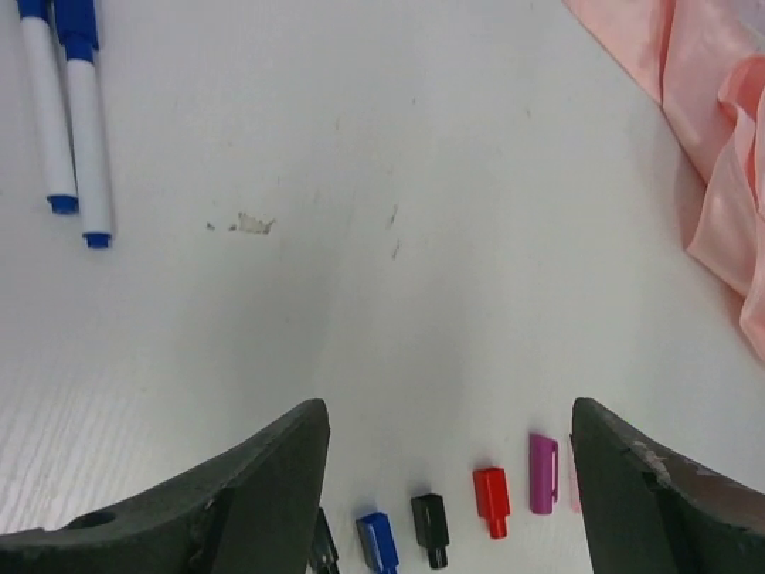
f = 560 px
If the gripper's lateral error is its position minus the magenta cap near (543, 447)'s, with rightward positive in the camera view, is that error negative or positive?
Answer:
negative
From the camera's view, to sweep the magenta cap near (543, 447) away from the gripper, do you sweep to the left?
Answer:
no
